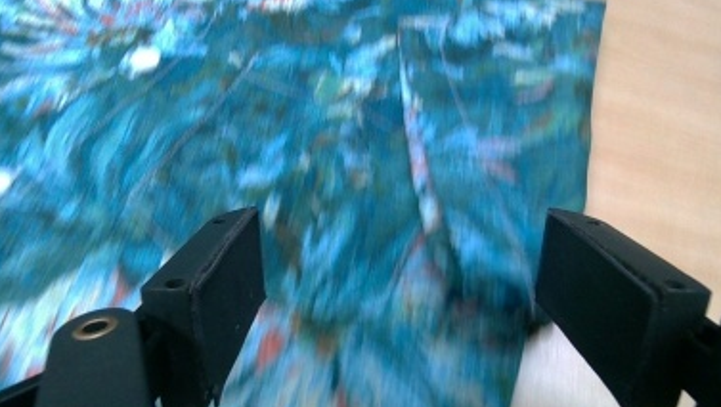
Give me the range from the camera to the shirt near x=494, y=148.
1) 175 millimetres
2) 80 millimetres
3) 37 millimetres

1)

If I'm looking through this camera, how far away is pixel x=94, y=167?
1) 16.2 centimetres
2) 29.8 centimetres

1)

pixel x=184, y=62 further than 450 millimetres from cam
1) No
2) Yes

1)

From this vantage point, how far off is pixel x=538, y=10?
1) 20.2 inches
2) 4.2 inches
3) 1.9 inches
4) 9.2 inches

4)

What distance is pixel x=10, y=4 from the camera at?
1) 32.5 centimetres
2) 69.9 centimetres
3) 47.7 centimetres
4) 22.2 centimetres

4)

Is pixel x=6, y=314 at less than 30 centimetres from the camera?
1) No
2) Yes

2)

